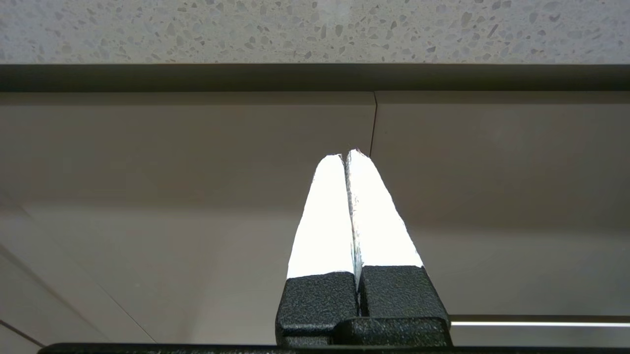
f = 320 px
Tell me how far it is between point (155, 227) and point (152, 211).
A: 2.7 cm
B: 4.9 cm
-> A
Looking at this photo, what's the depth of point (152, 211)?
A: 42.4 cm
B: 92.8 cm
C: 8.9 cm
D: 19.4 cm
-> A
How far away does point (155, 227) sit from the point where this was shot?
A: 73.7 cm
B: 43.8 cm
-> B
